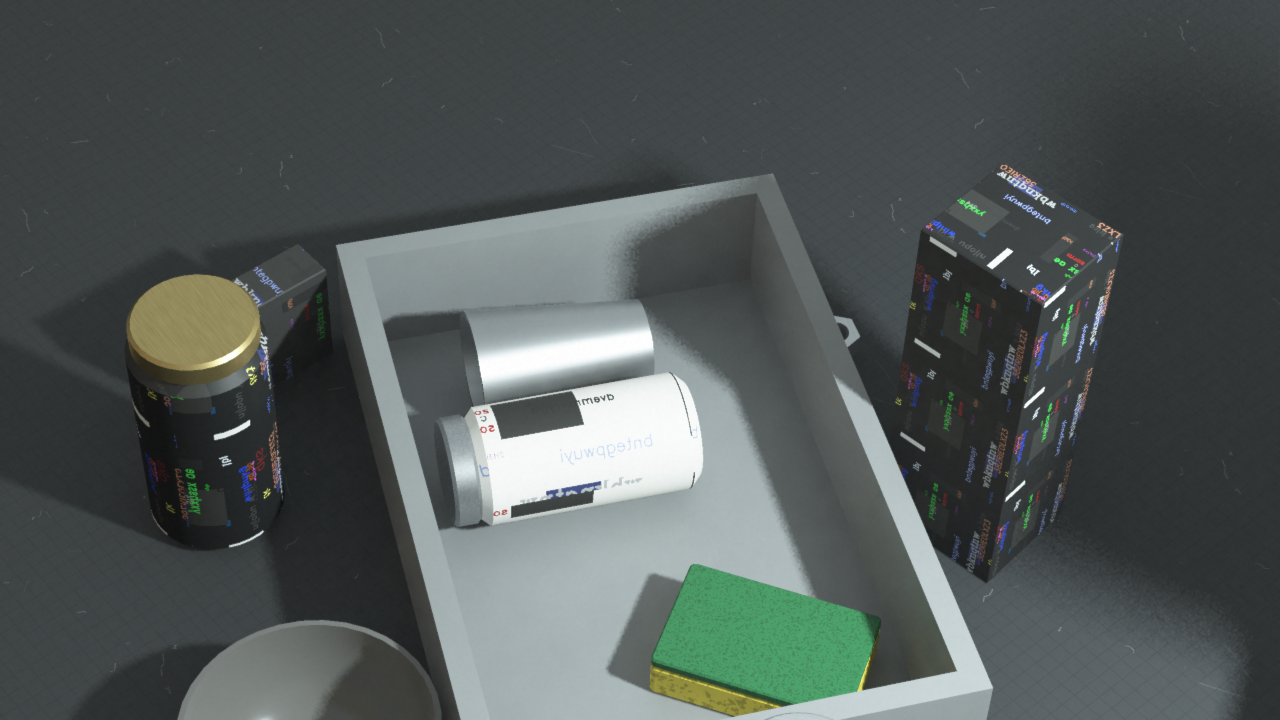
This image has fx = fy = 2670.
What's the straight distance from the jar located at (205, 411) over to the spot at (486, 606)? Approximately 0.6 feet.
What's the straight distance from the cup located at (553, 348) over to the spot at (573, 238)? Approximately 0.3 feet.
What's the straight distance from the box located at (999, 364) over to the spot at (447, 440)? Approximately 1.0 feet.
